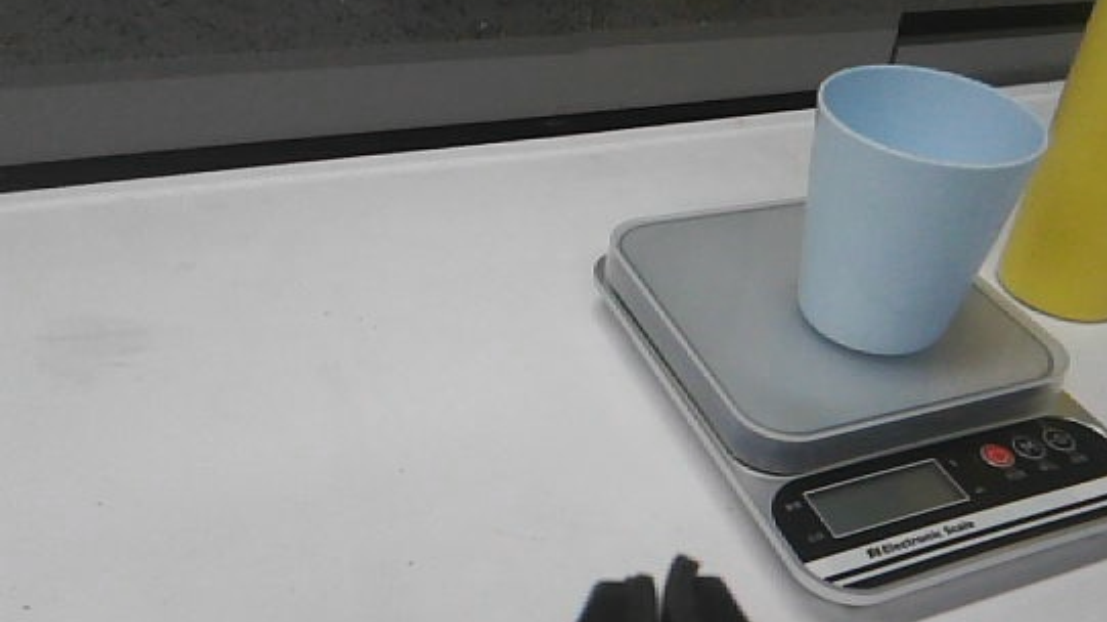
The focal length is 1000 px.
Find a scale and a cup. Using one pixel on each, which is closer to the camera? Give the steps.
Scale: at (893, 473), depth: about 34.7 cm
Cup: at (911, 162), depth: about 30.7 cm
Depths: 30.7 < 34.7
Closer to the camera: cup
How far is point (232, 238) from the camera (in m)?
0.45
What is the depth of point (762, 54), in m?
0.60
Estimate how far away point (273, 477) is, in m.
0.35
